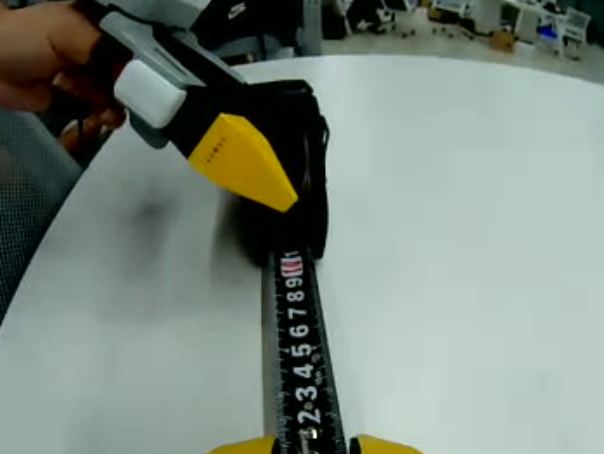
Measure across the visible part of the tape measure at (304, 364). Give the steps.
True size ≈ 2.3 cm
Endpoints: (268, 370), (330, 360)
Apparent size = √((330 - 268)² + (370 - 360)²) = 63 px
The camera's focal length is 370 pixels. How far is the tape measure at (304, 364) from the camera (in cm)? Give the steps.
Depth = focal length × true size / apparent size = 370 × 2.3 / 63 = 13.5 cm
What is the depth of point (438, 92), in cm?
39.4
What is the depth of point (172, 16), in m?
0.158
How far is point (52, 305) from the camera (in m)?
0.183
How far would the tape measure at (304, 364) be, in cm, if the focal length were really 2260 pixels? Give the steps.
Depth = focal length × true size / apparent size = 2260 × 2.3 / 63 = 82.5 cm
